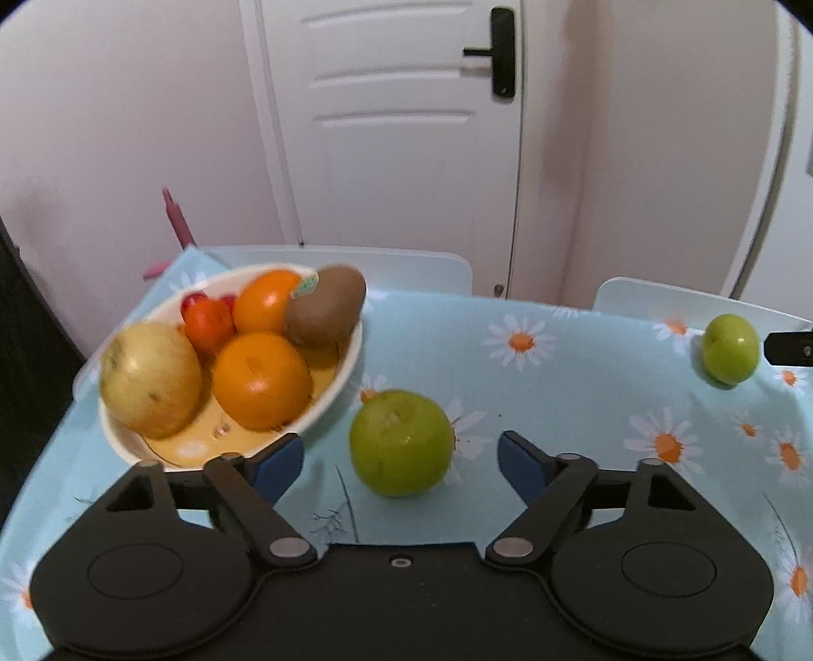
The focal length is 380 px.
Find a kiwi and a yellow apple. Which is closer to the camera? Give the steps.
Kiwi: at (325, 313), depth ≈ 21.5 cm
Yellow apple: at (151, 379), depth ≈ 18.5 cm
Depths: 18.5 < 21.5
Closer: yellow apple
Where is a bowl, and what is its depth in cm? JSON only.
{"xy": [325, 402], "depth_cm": 19.8}
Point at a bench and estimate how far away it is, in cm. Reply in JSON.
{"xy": [585, 387], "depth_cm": 23.8}
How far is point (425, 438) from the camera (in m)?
0.170
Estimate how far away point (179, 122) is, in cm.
71.2
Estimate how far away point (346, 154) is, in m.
1.083
